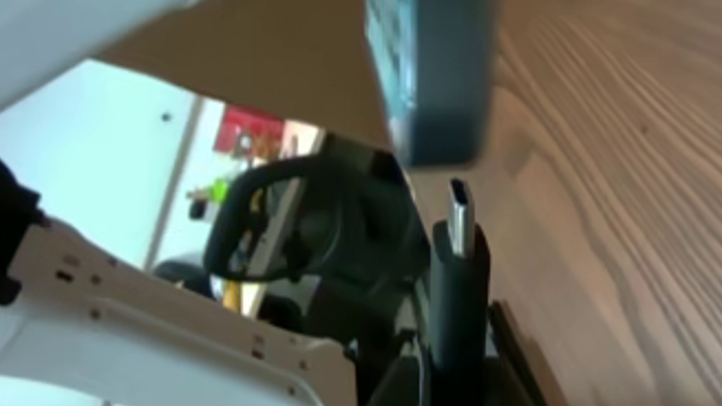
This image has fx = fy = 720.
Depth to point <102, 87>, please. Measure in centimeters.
229.2 centimeters
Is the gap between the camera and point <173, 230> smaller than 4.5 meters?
Yes
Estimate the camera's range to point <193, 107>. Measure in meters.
2.336 meters
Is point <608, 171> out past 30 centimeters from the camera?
Yes
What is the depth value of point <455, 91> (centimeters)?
5.7 centimeters
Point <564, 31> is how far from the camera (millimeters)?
604 millimeters
